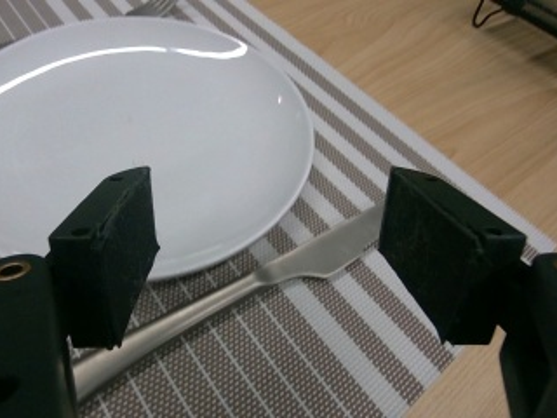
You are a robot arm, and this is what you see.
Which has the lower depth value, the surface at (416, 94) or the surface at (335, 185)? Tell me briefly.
Closer: the surface at (335, 185)
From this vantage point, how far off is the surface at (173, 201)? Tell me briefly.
Maybe 19.1 cm.
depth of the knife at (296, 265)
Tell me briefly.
I'd estimate 18.2 cm.
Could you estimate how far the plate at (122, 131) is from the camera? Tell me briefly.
Its depth is about 21.2 cm.
